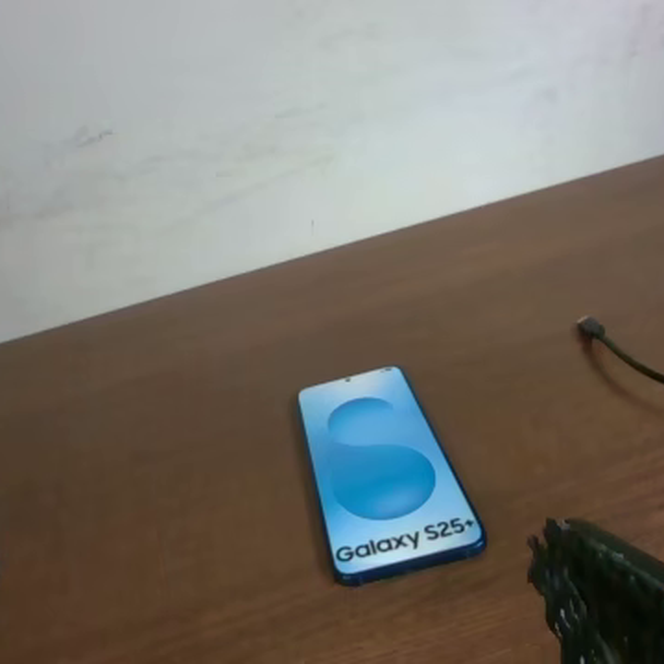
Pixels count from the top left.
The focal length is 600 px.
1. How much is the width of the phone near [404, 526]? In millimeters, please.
72 millimeters
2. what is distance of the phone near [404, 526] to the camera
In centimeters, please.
29.9 centimeters
